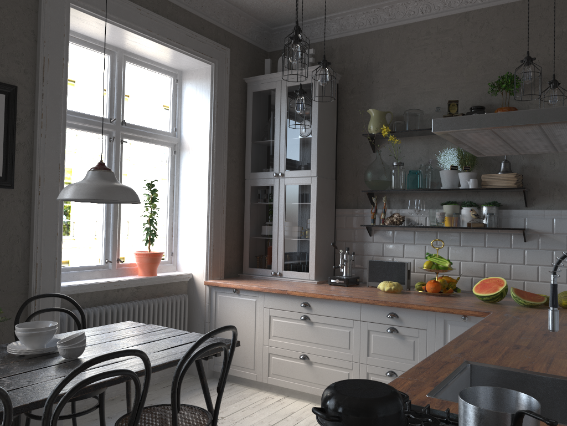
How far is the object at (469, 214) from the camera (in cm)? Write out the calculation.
Edge pixels: (466, 201), (466, 225)
Actual size ≈ 19.6 cm
Apparent size = 225 − 201 = 24 px
Focal length ≈ 490 px
Depth = focal length × actual size / apparent size = 490 × 19.6 / 24 = 400.2 cm
